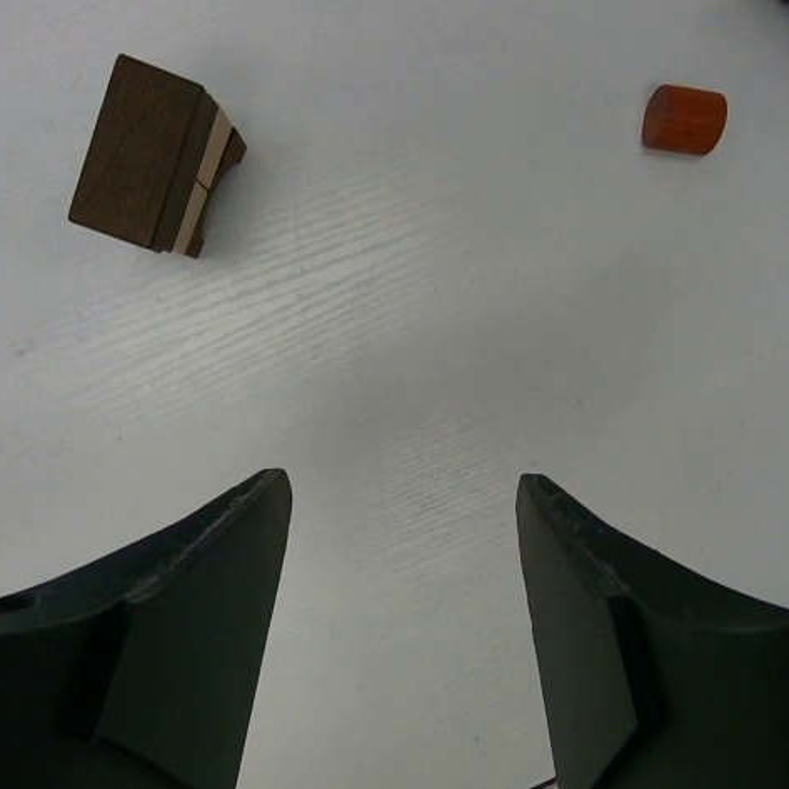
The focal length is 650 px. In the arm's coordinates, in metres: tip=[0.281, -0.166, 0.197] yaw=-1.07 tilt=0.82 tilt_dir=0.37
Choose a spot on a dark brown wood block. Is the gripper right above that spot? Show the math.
Dark brown wood block: at (164, 145)
Going straight down, the gripper lands at: (367, 418)
Gap right in the image: about -0.073 m
Gap up in the image: about 0.102 m
Image right, in the arm's axes = (cos(yaw), sin(yaw)) = (cos(-1.07), sin(-1.07)) = (0.480, -0.877)
Image up, in the arm's axes = (-sin(yaw), cos(yaw)) = (0.877, 0.480)
Move = gap right * image right + gap up * image up = -0.073 * (0.480, -0.877) + 0.102 * (0.877, 0.480) = (0.054, 0.113) m
Target = tip + move = (0.281, -0.166) + (0.054, 0.113) = (0.335, -0.053) m
Distance to move = sqrt(0.054^2 + 0.113^2) = 0.125 m
Lined up (within 0.02 m)? 0.125 >= 0.02, so no
